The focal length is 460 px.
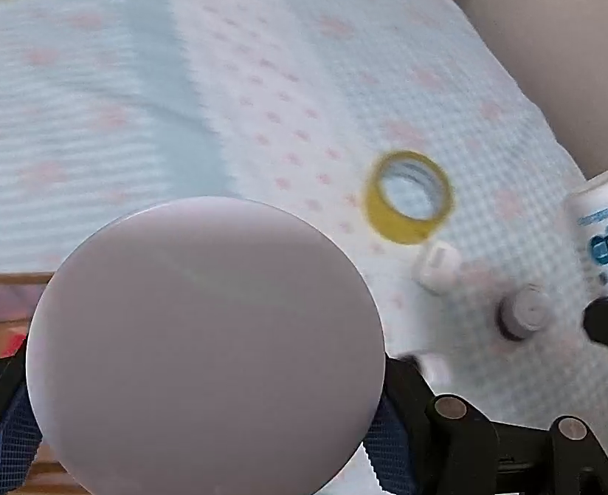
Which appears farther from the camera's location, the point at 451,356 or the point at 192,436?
the point at 451,356

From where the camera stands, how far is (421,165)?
49.3 cm

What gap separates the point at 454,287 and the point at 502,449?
0.42 metres

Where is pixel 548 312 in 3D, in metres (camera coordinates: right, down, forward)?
(0.268, 0.072, 0.438)

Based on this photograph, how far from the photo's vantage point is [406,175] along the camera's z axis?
0.51 m

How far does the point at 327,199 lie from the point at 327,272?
40.6cm

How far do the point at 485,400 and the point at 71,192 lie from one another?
0.47 metres

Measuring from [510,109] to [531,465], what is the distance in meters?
0.65

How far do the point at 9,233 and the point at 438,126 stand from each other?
1.706 ft

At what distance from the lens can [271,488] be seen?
7.2 centimetres

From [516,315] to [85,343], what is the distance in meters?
0.45

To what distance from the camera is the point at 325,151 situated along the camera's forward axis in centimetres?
50.4

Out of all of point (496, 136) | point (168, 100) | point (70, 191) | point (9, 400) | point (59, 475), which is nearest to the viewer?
point (9, 400)

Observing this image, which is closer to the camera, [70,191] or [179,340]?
[179,340]

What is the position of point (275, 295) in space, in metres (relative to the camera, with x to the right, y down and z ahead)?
(-0.005, 0.008, 0.074)

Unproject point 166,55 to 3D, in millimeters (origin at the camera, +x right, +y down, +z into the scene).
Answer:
(-167, -243, 520)

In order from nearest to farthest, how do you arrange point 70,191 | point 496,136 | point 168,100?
1. point 70,191
2. point 168,100
3. point 496,136

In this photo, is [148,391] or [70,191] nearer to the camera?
[148,391]

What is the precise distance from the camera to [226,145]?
48.2 centimetres

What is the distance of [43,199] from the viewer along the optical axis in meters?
0.41

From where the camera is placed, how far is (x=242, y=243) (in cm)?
7.3

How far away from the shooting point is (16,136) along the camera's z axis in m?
0.43

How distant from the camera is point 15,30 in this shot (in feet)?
1.62
